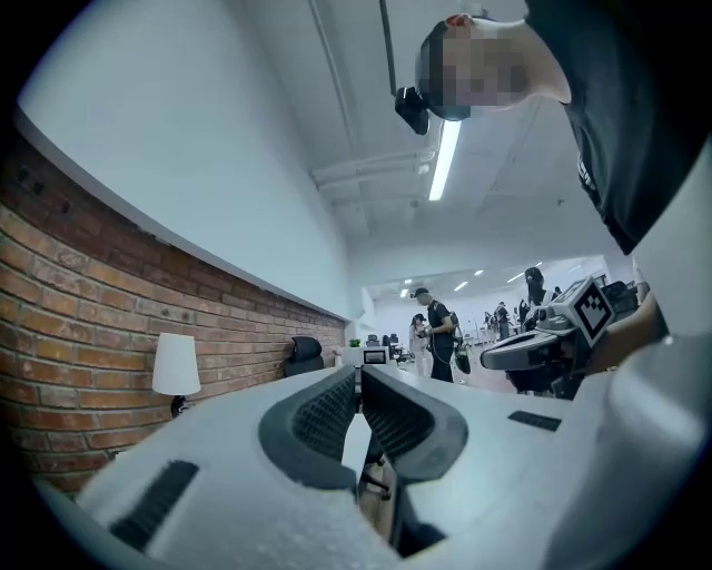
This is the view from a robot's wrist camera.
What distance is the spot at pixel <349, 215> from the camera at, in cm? Around 273.9 centimetres
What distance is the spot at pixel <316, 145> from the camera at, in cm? Around 156.2 centimetres
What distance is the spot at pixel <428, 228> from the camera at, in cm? Around 309.5 centimetres
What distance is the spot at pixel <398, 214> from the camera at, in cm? Around 281.6 centimetres
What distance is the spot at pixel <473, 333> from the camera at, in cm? Around 391.7 centimetres
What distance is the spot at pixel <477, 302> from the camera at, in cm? Around 406.3 centimetres
